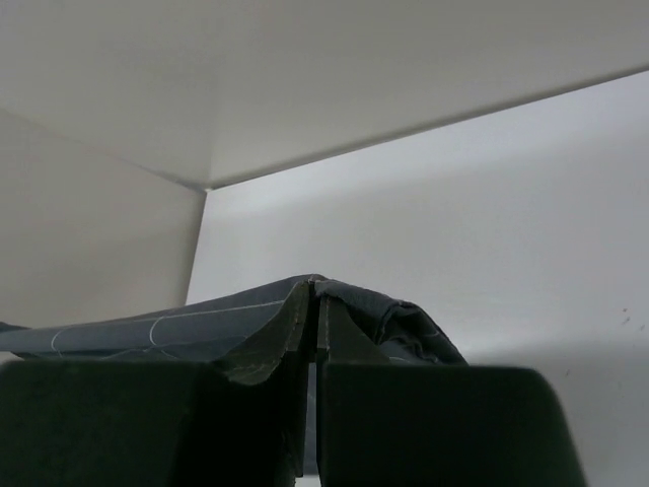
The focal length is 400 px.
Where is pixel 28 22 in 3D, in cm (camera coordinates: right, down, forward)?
(-36.6, -26.2, 47.4)

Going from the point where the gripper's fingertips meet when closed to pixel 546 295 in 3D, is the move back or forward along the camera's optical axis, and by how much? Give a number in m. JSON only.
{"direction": "forward", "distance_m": 0.315}

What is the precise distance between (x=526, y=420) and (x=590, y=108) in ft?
1.930

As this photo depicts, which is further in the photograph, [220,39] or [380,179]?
[380,179]

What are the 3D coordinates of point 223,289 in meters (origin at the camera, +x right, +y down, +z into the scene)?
(-0.229, 0.102, 0.830)

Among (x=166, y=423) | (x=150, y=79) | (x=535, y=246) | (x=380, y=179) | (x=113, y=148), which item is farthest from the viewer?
(x=113, y=148)

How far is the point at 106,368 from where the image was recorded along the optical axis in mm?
34

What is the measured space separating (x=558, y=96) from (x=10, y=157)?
2.886ft

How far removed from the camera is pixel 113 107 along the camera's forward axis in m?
0.649

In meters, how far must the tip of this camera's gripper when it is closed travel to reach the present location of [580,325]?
0.406

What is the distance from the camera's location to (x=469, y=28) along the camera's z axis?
1.421ft

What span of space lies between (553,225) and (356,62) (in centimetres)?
31.7

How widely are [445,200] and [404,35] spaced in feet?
0.767

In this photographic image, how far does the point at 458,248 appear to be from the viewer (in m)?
0.546

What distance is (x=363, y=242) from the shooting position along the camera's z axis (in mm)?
647

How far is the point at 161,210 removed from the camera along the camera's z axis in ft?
2.983

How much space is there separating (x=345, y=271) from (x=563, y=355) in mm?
327

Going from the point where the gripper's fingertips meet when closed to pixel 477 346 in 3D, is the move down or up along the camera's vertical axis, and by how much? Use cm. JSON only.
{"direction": "down", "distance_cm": 11.3}

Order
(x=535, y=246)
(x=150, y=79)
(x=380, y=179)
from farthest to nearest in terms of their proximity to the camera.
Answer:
(x=380, y=179) > (x=150, y=79) > (x=535, y=246)

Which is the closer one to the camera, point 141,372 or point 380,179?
point 141,372

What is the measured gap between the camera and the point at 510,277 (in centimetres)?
49.4

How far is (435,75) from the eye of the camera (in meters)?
0.513

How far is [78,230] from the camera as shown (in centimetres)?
76.5

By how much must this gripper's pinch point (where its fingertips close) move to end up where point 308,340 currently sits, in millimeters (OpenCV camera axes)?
(-1, 7, -46)

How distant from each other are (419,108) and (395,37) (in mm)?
148

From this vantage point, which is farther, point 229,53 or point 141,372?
point 229,53

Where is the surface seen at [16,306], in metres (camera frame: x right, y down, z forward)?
(-0.543, 0.114, 0.674)
